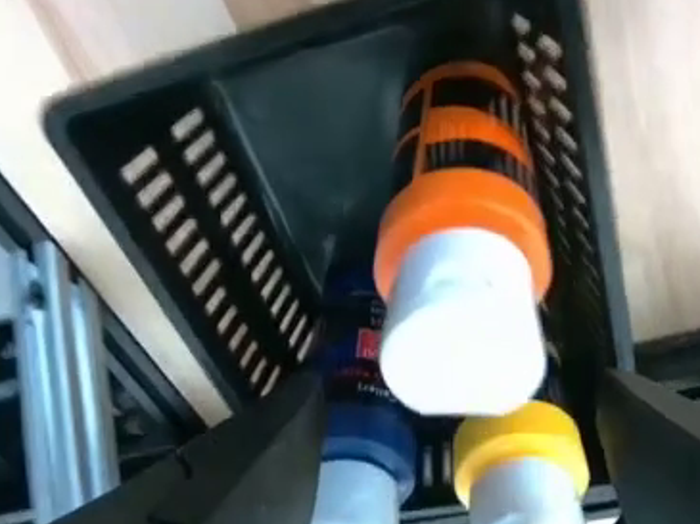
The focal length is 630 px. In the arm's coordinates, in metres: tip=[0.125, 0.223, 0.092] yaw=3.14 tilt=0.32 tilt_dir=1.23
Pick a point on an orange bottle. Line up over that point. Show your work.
Orange bottle: pixel (468, 189)
Where the gripper would land: (478, 406)
Gap right in the picture ≈ -0.004 m
Gap up in the picture ≈ 0.026 m
Picture right, in the arm's axes = (cos(yaw), sin(yaw)) = (cos(3.14), sin(3.14)) = (-1.000, 0.002)
Picture up, in the arm's axes = (-sin(yaw), cos(yaw)) = (-0.002, -1.000)
Move = gap right × picture right + gap up × picture up = -0.004 × (-1.000, 0.002) + 0.026 × (-0.002, -1.000) = (0.004, -0.026) m
Goal = tip + move = (0.125, 0.223) + (0.004, -0.026) = (0.129, 0.197) m
Distance to move = √(0.004² + (-0.026)²) = 0.026 m
Lined up to begin with (within 0.02 m)? 0.026 ≥ 0.02, so no
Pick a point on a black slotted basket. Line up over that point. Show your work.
Black slotted basket: pixel (211, 227)
Where the gripper would land: (478, 406)
Gap right in the picture ≈ -0.075 m
Gap up in the picture ≈ -0.009 m, ignoring height (the point only appears above the landing spot because of the viewpoint)
Picture right, in the arm's axes = (cos(yaw), sin(yaw)) = (cos(3.14), sin(3.14)) = (-1.000, 0.002)
Picture up, in the arm's axes = (-sin(yaw), cos(yaw)) = (-0.002, -1.000)
Move = gap right × picture right + gap up × picture up = -0.075 × (-1.000, 0.002) + (-0.009) × (-0.002, -1.000) = (0.075, 0.009) m
Goal = tip + move = (0.125, 0.223) + (0.075, 0.009) = (0.200, 0.232) m
Distance to move = √(0.075² + 0.009²) = 0.076 m
Lined up to begin with (within 0.02 m)? 0.076 ≥ 0.02, so no
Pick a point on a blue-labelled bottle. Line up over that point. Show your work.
Blue-labelled bottle: pixel (353, 373)
Where the gripper would land: (478, 406)
Gap right in the picture ≈ -0.033 m
Gap up in the picture ≈ -0.038 m, ignoring height (the point only appears above the landing spot because of the viewpoint)
Picture right, in the arm's axes = (cos(yaw), sin(yaw)) = (cos(3.14), sin(3.14)) = (-1.000, 0.002)
Picture up, in the arm's axes = (-sin(yaw), cos(yaw)) = (-0.002, -1.000)
Move = gap right × picture right + gap up × picture up = -0.033 × (-1.000, 0.002) + (-0.038) × (-0.002, -1.000) = (0.033, 0.038) m
Goal = tip + move = (0.125, 0.223) + (0.033, 0.038) = (0.158, 0.261) m
Distance to move = √(0.033² + 0.038²) = 0.050 m
Lined up to begin with (within 0.02 m)? 0.050 ≥ 0.02, so no
